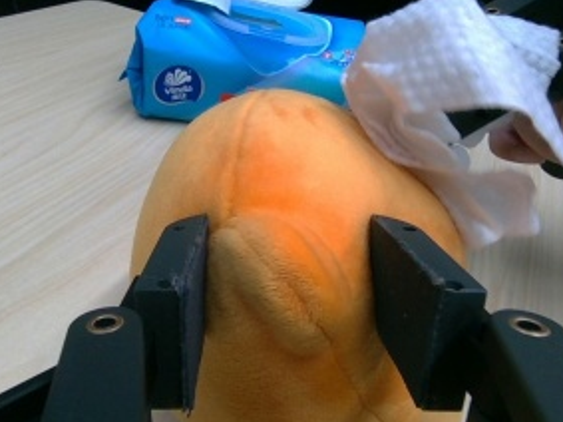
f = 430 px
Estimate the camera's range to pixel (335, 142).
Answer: around 0.116 meters
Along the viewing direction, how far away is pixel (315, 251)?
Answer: around 0.091 meters
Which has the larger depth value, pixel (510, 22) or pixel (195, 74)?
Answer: pixel (195, 74)
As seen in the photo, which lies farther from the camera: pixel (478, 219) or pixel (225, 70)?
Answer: pixel (225, 70)
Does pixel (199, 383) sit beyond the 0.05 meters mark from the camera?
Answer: yes
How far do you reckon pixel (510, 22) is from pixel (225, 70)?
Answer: around 0.209 meters
